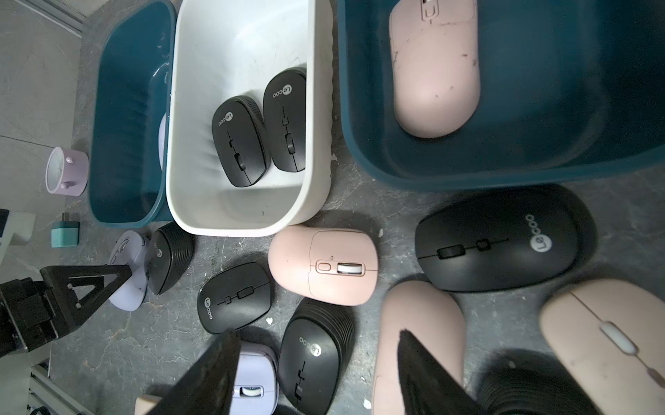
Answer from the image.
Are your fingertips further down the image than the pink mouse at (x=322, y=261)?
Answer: Yes
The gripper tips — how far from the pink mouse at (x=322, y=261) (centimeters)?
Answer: 9.1cm
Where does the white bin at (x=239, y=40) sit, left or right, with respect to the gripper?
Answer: Left
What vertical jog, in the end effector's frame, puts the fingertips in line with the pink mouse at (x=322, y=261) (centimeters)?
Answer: Down by 3.1cm
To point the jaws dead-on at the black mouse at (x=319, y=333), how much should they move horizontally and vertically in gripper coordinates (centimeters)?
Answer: Left by 0.2cm; down by 8.1cm
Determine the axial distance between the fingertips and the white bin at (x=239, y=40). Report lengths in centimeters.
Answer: 27.1cm
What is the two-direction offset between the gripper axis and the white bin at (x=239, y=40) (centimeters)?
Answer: Left by 10.0cm; up by 13.1cm
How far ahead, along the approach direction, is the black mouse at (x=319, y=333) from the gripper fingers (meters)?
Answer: 0.063m
